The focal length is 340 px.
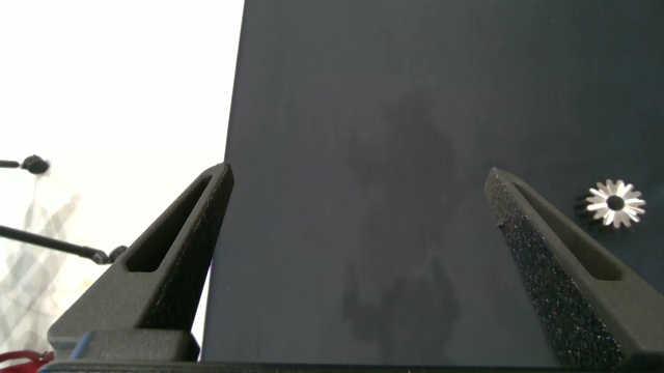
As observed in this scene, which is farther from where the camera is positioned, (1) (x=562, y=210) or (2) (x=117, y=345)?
(1) (x=562, y=210)

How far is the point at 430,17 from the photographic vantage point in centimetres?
47.2

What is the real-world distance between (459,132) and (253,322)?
35.7 cm

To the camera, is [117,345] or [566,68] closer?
[117,345]

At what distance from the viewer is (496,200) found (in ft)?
0.399

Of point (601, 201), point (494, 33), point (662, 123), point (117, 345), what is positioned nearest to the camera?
point (117, 345)

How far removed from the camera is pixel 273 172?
472 mm

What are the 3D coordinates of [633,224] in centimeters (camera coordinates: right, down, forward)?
(32.2, 4.1, 35.6)

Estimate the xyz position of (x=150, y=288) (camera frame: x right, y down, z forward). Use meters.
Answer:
(-0.039, 0.022, 0.071)

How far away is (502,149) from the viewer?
0.407 m

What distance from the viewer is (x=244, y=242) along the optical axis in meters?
0.459

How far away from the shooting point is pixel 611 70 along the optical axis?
39.9 cm

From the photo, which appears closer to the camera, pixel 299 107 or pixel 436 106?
pixel 436 106

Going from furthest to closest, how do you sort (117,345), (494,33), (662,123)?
(494,33) → (662,123) → (117,345)

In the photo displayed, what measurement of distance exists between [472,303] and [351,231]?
0.161 m

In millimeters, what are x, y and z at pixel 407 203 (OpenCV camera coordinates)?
(94, 22, 420)

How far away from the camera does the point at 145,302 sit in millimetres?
68

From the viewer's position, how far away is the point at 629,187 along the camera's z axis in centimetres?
34.1

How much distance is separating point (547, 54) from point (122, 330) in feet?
1.686

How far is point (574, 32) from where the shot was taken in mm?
421

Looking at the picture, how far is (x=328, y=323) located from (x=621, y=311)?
37.4 centimetres

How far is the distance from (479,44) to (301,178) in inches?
11.78

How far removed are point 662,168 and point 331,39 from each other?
0.433 metres
